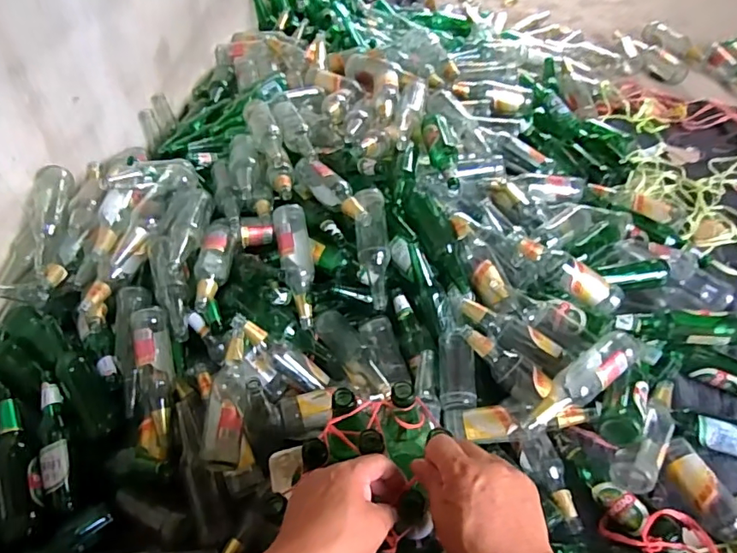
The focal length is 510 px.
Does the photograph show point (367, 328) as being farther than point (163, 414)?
Yes

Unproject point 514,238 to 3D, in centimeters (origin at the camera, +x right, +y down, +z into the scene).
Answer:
(29.8, -7.0, 110.7)

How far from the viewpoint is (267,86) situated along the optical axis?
1439 mm

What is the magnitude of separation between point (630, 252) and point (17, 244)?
1364 mm

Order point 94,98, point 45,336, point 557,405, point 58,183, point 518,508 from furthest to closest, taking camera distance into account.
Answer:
point 94,98, point 58,183, point 45,336, point 557,405, point 518,508

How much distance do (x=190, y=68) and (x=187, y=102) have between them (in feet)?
0.353

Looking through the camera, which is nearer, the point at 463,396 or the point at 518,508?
the point at 518,508

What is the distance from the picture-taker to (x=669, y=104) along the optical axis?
1771mm

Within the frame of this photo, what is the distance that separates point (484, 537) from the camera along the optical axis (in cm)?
38.1

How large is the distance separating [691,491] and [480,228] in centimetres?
63.0

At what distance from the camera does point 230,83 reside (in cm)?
160.9

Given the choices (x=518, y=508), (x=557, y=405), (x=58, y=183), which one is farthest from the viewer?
(x=58, y=183)

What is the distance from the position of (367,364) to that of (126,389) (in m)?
0.476

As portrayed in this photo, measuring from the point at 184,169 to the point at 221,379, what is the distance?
1.622 ft

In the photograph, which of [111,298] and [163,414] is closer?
[163,414]

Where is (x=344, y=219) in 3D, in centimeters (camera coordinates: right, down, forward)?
(-5.8, -11.9, 116.8)

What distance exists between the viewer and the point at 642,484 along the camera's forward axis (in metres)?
0.846

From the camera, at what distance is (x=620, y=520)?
86.4 cm

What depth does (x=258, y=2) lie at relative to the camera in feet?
6.444

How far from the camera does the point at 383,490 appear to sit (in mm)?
465

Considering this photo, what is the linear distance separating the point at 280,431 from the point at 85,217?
2.020 feet

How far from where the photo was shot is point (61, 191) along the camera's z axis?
1099mm

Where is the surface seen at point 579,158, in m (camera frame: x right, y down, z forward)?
(0.583, -0.316, 1.542)
